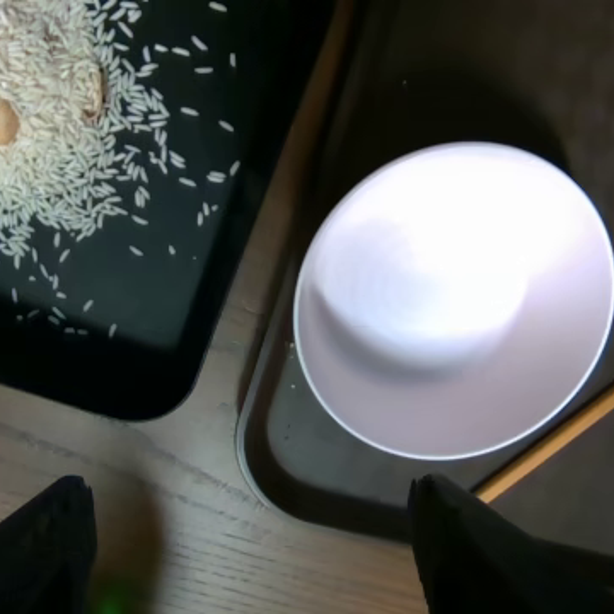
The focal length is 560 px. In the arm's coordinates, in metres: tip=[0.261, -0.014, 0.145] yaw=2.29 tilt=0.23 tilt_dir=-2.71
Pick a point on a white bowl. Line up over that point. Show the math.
White bowl: pixel (454, 301)
Going straight down, the gripper lands at: (224, 307)
Error right in the image ≈ 0.101 m
Error up in the image ≈ 0.002 m
Image right, in the arm's axes = (cos(yaw), sin(yaw)) = (cos(2.29), sin(2.29)) = (-0.659, 0.752)
Image up, in the arm's axes = (-sin(yaw), cos(yaw)) = (-0.752, -0.659)
Move = error right × image right + error up × image up = 0.101 × (-0.659, 0.752) + 0.002 × (-0.752, -0.659) = (-0.068, 0.075) m
Goal = tip + move = (0.261, -0.014) + (-0.068, 0.075) = (0.193, 0.061) m
Distance to move = √((-0.068)² + 0.075²) = 0.101 m
Lined up to begin with (within 0.02 m)? 0.101 ≥ 0.02, so no
